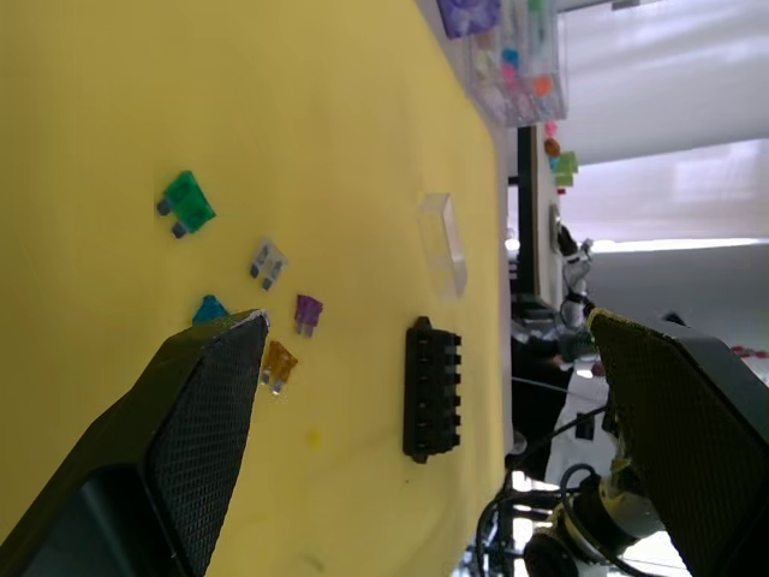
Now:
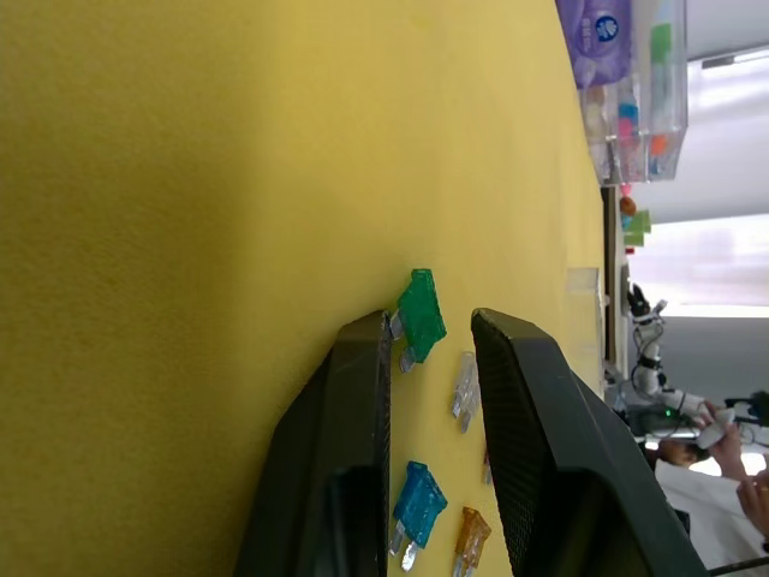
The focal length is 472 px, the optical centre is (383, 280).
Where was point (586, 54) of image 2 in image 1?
[460, 5]
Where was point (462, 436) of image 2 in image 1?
[266, 292]
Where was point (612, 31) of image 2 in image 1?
out of view
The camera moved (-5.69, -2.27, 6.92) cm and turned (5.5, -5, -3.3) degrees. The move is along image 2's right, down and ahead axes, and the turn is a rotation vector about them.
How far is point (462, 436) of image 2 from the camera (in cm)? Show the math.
Match in image 1: (266, 292)
Lens distortion: small
Corrected for the turn = (266, 292) rotated by (-5.5, 5, 3.3) degrees = (307, 331)
Shift in x = 307 - 462 = -155 px
Pixels from centre = 307 - 383 = -76 px
Depth = (focal length * move right - pixels from centre * move ahead) / shift = (472 * (-5.69) - (-76) * 6.92) / (-155) = (-2685.68 - (-525.92)) / (-155) = -2159.76 / (-155) = 13.9 cm
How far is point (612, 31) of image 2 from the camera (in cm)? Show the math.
Match in image 1: out of view, so can't triangulate
Depth by eye ≈ 44.6 cm
